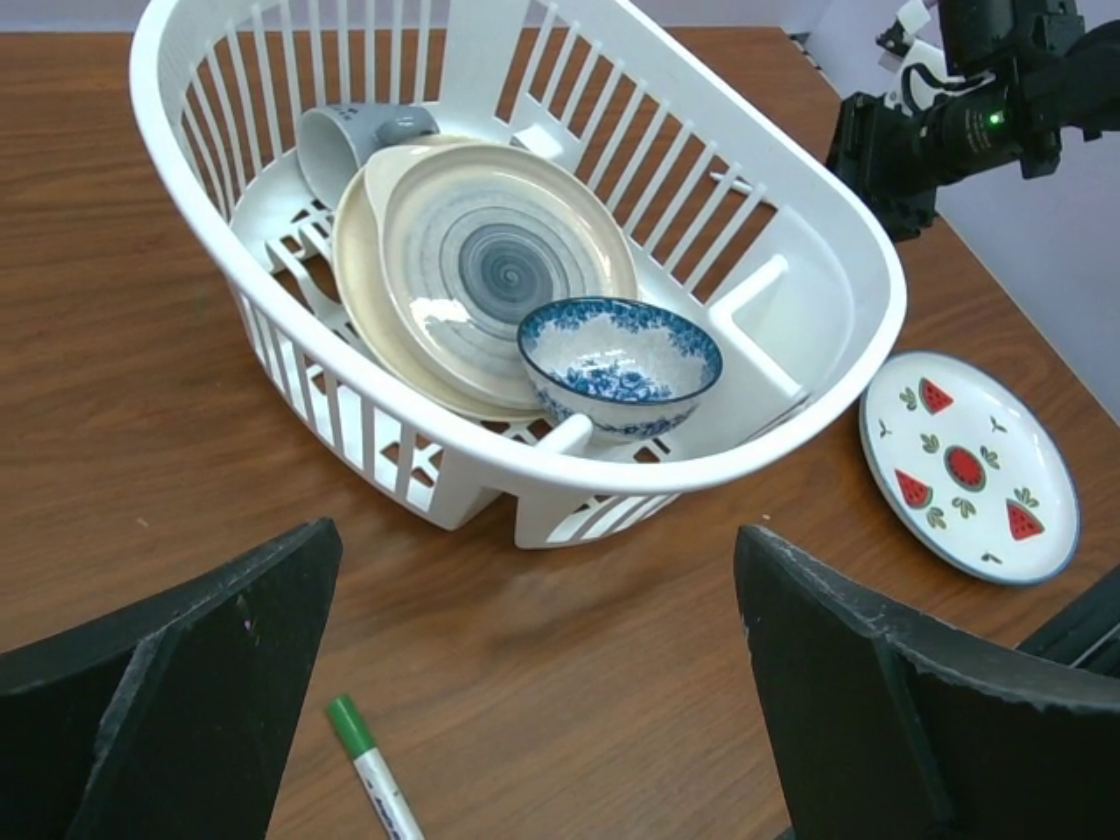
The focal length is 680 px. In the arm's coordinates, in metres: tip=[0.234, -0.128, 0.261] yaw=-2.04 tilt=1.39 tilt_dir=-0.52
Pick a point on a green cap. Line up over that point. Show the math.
Green cap: pixel (352, 730)
Going straight down, the gripper lands at: (419, 712)
Gap right in the image: about -0.033 m
Gap up in the image: about -0.011 m
Image right, in the arm's axes = (cos(yaw), sin(yaw)) = (cos(-2.04), sin(-2.04)) = (-0.452, -0.892)
Image up, in the arm's axes = (-sin(yaw), cos(yaw)) = (0.892, -0.452)
Move = gap right * image right + gap up * image up = -0.033 * (-0.452, -0.892) + (-0.011) * (0.892, -0.452) = (0.005, 0.034) m
Goal = tip + move = (0.234, -0.128) + (0.005, 0.034) = (0.239, -0.094) m
Length of the move = sqrt(0.005^2 + 0.034^2) = 0.034 m
Lined up already (within 0.02 m)? 0.034 >= 0.02, so no
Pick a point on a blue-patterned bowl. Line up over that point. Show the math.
Blue-patterned bowl: pixel (632, 366)
Going straight down, the gripper lands at: (419, 712)
Gap right in the image: about 0.110 m
Gap up in the image: about 0.207 m
Image right, in the arm's axes = (cos(yaw), sin(yaw)) = (cos(-2.04), sin(-2.04)) = (-0.452, -0.892)
Image up, in the arm's axes = (-sin(yaw), cos(yaw)) = (0.892, -0.452)
Move = gap right * image right + gap up * image up = 0.110 * (-0.452, -0.892) + 0.207 * (0.892, -0.452) = (0.135, -0.192) m
Goal = tip + move = (0.234, -0.128) + (0.135, -0.192) = (0.369, -0.320) m
Length of the move = sqrt(0.135^2 + (-0.192)^2) = 0.235 m
Lined up already (within 0.02 m)? 0.235 >= 0.02, so no
